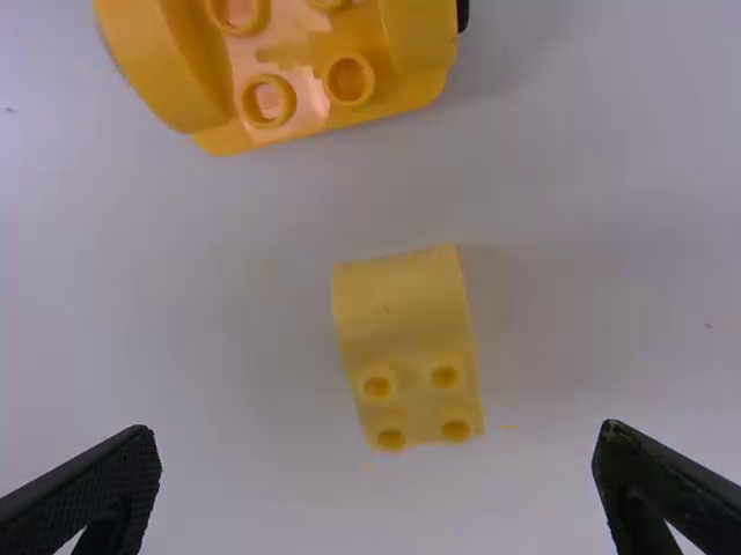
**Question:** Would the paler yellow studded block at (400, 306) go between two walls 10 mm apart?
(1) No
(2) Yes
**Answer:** 1

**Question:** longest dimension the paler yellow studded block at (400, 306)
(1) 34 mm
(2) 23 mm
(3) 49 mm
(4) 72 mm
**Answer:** 3

